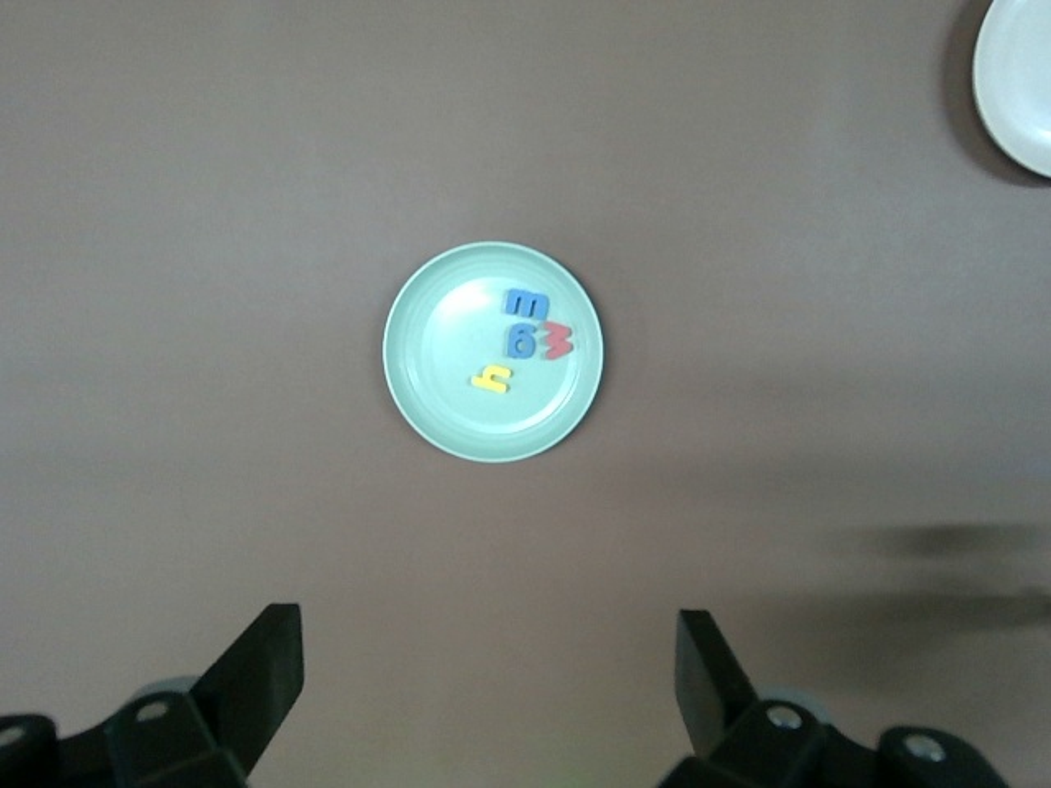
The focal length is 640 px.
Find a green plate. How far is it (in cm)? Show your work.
Pixel: (495, 335)
Endpoints: (492, 242), (492, 462)
Size in pixels = 462 - 242 = 220 px
True size: about 20.1 cm
Distance = focal length * true size / size in pixels = 640 * 20.1 / 220 = 58.5 cm
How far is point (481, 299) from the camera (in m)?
0.589
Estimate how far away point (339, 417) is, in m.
0.616
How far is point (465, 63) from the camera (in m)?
0.560
